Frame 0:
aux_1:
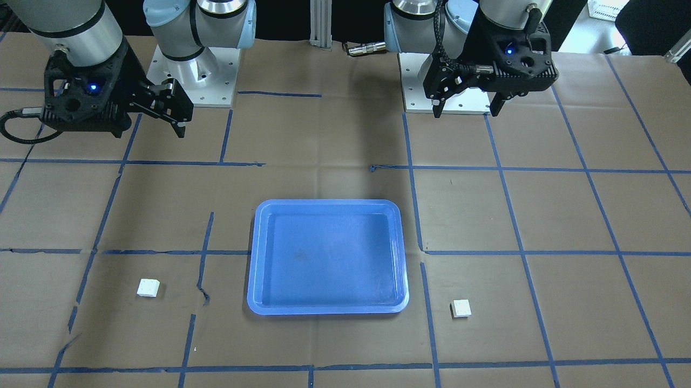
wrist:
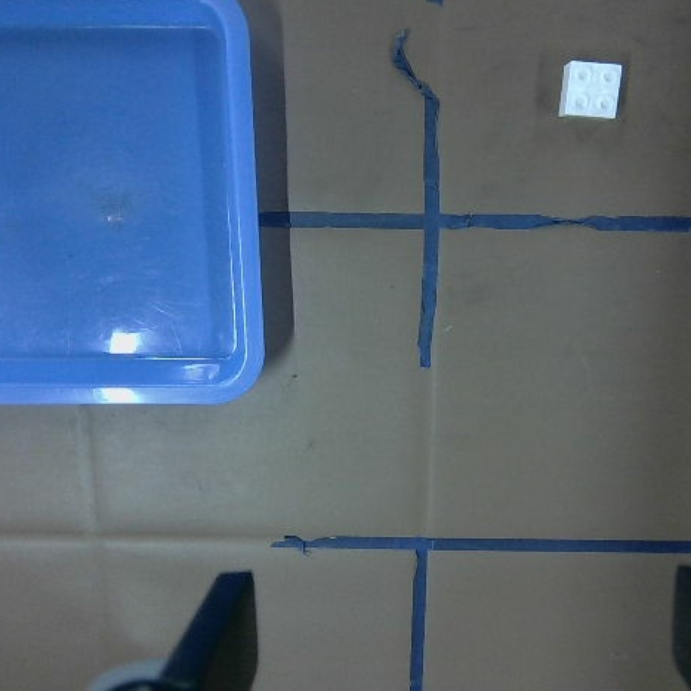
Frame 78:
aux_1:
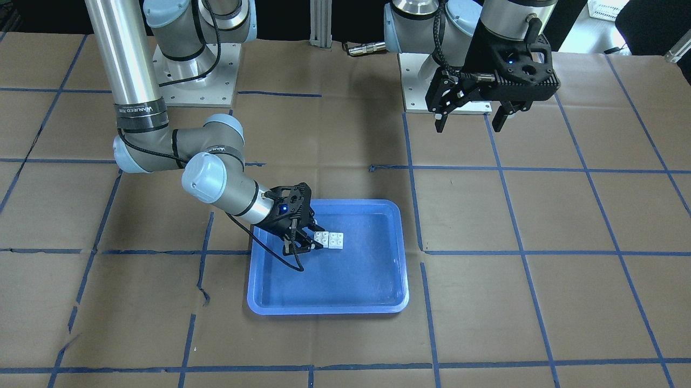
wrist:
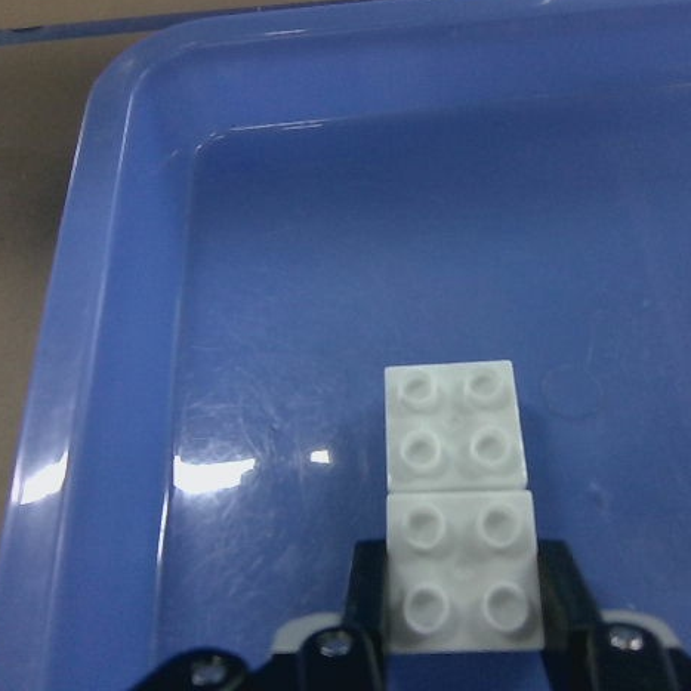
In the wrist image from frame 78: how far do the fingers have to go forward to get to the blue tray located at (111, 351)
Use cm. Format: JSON {"estimate_cm": 2.2}
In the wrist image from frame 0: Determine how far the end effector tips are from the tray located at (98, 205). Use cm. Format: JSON {"estimate_cm": 40.1}
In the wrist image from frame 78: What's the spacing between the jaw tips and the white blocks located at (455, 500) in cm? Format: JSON {"estimate_cm": 2.3}
